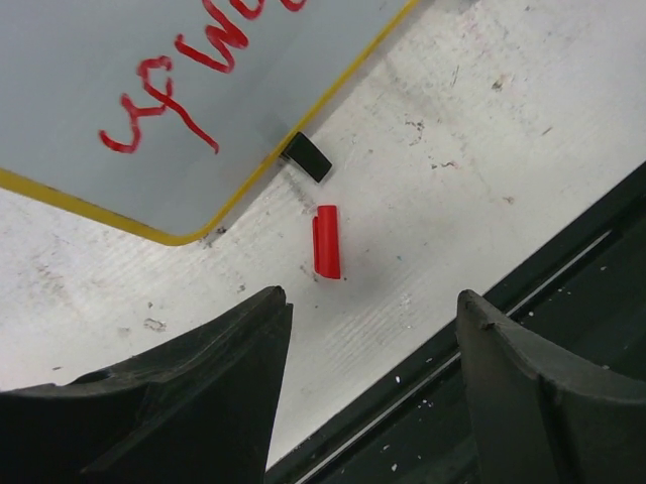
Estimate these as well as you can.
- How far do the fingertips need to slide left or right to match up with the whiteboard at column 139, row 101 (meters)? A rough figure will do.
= 0.08 to the left
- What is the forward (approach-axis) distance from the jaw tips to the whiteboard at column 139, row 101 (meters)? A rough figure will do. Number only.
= 0.05
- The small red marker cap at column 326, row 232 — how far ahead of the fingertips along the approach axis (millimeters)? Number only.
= 80
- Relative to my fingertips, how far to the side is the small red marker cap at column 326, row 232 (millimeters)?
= 29 to the left
